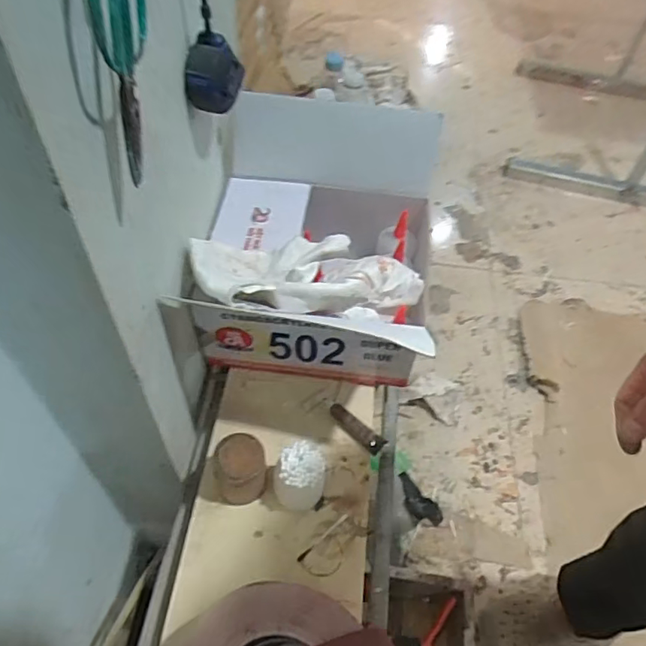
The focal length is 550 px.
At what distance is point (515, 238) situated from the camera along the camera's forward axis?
168.6 cm

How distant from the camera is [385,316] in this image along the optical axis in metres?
0.669

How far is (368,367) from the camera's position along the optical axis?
2.302 feet

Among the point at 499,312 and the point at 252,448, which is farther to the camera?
the point at 499,312

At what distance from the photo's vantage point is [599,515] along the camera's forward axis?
3.745 ft

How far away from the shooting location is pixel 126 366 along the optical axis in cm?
48.7

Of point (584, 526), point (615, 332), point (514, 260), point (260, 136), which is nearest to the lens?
point (260, 136)

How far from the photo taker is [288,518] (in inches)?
24.76

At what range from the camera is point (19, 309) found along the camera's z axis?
1.424 ft

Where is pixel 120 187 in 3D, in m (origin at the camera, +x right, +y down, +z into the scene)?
(-0.157, -0.105, 0.423)

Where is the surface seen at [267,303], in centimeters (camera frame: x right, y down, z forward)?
(-6.0, -2.1, 59.5)

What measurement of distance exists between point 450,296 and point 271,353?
91.7 cm

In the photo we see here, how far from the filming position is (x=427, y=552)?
1095mm

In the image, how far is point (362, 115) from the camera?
777 mm

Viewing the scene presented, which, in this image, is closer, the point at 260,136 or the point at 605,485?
the point at 260,136

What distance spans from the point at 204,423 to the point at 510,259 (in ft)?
3.889

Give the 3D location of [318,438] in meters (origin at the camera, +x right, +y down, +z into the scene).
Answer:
(-0.005, 0.146, 0.691)

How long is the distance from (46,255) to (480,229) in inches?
59.00

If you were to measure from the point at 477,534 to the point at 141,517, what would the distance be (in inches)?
26.85

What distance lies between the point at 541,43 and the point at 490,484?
1.902 meters

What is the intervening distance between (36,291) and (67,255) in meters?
0.059

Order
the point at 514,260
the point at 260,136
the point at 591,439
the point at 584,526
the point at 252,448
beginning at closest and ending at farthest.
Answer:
the point at 252,448, the point at 260,136, the point at 584,526, the point at 591,439, the point at 514,260

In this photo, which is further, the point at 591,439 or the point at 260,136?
the point at 591,439
